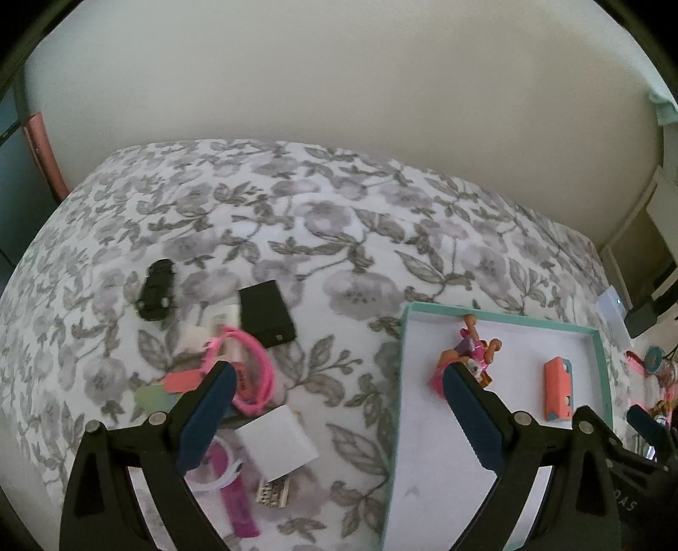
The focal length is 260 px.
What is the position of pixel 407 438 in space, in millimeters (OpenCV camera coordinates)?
(56, 118, 181)

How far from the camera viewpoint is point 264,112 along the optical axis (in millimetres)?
407

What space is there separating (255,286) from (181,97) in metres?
0.55

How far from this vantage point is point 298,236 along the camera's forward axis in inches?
11.22

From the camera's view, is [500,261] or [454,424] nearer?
[454,424]

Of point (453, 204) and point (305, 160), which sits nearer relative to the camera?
point (453, 204)

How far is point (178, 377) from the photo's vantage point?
169 millimetres

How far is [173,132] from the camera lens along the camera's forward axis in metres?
0.46

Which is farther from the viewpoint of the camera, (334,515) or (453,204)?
(453,204)

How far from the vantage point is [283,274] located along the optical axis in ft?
0.86

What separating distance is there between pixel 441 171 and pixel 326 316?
366 mm

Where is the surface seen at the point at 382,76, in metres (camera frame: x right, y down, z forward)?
(0.072, -0.357, 0.319)

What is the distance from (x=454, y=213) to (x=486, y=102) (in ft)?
0.74

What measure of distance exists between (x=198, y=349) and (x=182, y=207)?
0.24m

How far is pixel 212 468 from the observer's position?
0.16m

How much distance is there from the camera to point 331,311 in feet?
0.80

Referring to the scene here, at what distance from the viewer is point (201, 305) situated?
9.29 inches

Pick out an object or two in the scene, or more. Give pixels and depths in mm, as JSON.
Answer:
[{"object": "floral bedspread", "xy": [339, 221], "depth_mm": 295}]
